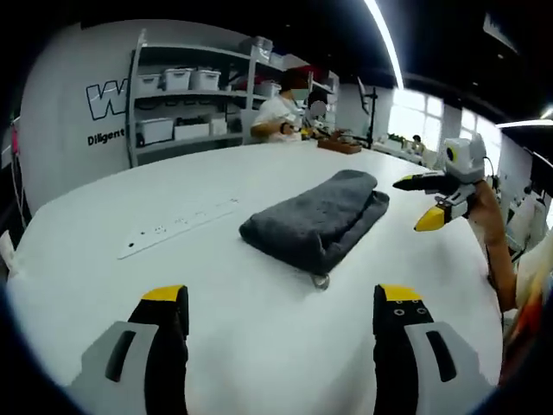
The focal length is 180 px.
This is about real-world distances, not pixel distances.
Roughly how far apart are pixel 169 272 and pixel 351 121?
556.2 cm

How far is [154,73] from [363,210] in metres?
2.512

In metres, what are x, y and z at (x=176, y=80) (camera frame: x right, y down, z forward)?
(-1.020, -1.253, 1.270)

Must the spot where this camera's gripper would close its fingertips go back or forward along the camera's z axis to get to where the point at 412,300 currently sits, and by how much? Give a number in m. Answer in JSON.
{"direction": "back", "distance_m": 0.052}

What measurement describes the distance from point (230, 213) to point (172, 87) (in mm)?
1807

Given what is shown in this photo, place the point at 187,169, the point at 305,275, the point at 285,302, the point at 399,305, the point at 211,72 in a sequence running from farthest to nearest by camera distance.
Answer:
1. the point at 211,72
2. the point at 187,169
3. the point at 305,275
4. the point at 285,302
5. the point at 399,305

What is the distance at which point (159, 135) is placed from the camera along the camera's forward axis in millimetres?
1577

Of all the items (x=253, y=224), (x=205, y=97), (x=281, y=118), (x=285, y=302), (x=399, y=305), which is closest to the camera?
(x=399, y=305)

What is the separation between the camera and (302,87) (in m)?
1.239

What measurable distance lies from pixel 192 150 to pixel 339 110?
14.505 ft

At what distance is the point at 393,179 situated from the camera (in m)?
0.673

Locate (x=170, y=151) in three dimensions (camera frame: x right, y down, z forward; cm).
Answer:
(-138.6, -71.1, 195.0)

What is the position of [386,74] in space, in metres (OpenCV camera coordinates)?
(2.988, -3.733, 3.471)

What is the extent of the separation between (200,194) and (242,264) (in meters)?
0.244

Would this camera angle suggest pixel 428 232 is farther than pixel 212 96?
No

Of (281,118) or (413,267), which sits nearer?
(413,267)

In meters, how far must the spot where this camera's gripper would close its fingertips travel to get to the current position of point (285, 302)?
0.071

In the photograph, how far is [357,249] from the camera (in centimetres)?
26.1

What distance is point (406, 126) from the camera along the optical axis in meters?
3.883

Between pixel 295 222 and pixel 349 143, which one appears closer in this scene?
pixel 295 222

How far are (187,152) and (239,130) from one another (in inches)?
35.53

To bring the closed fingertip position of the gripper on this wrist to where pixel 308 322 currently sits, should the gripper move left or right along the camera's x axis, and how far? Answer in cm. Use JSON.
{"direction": "right", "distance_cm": 3.1}

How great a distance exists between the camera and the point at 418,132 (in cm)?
369.2

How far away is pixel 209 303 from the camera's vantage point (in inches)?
6.36

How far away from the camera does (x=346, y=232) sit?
25.9 cm

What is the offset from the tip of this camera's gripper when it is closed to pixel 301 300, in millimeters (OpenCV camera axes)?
(25, 48, 54)

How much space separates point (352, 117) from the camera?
14.901ft
